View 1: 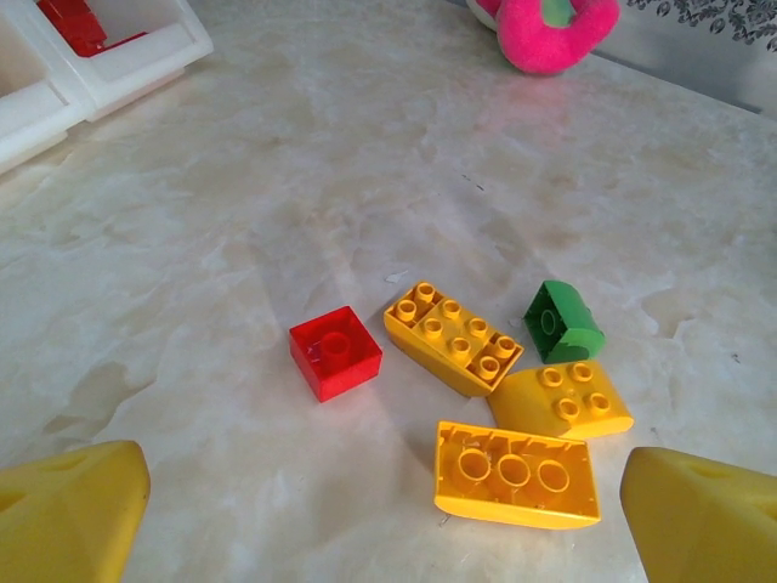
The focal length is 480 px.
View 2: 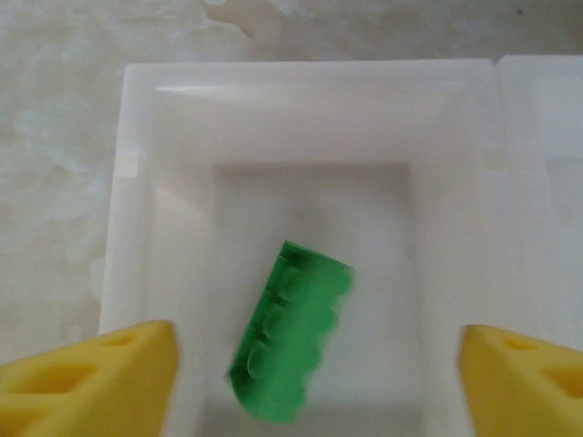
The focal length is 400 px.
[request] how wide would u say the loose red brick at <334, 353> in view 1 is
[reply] 35 mm
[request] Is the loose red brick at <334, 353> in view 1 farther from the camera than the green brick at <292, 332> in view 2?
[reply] yep
